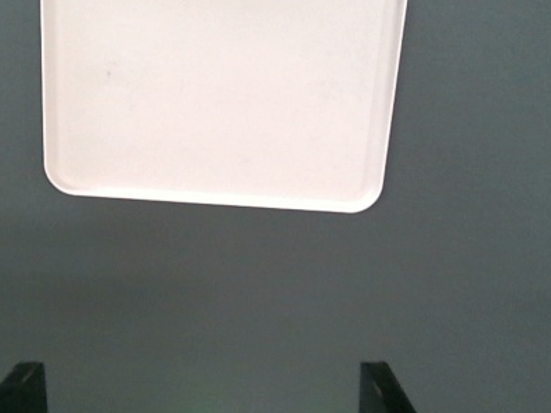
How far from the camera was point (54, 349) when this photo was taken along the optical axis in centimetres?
63.7

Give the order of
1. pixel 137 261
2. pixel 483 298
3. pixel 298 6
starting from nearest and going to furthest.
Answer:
pixel 298 6 → pixel 137 261 → pixel 483 298

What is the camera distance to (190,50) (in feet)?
1.82

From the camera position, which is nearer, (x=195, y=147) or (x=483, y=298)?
(x=195, y=147)

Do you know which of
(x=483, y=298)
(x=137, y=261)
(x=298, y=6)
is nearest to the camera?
(x=298, y=6)

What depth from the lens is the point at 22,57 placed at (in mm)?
543

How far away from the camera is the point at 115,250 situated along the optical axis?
609 millimetres

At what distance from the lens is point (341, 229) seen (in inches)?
24.60

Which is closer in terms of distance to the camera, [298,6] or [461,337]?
[298,6]

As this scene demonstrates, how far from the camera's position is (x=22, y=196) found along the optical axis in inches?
22.96

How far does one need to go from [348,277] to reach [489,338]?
0.20m

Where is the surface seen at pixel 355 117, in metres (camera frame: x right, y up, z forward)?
(0.086, 0.098, 0.590)

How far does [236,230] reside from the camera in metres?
0.61

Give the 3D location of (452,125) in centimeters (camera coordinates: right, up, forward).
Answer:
(19.3, 9.0, 60.3)

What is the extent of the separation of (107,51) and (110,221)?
0.617ft

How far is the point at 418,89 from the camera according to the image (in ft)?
1.93

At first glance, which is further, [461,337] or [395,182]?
[461,337]

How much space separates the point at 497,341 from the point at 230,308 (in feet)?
1.08

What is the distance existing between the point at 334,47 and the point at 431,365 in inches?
15.88

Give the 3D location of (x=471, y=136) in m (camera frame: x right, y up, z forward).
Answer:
(0.216, 0.078, 0.608)

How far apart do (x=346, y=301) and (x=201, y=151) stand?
0.816 ft

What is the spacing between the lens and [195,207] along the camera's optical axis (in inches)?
23.72

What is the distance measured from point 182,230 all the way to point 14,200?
0.19m
